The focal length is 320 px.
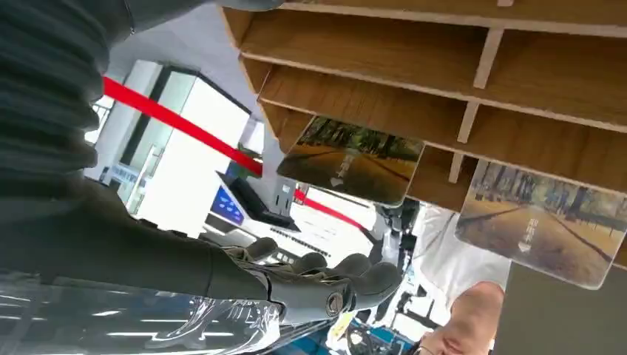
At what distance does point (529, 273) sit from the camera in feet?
0.886

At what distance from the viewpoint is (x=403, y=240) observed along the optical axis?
6.502 ft

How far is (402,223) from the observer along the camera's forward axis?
1.978m
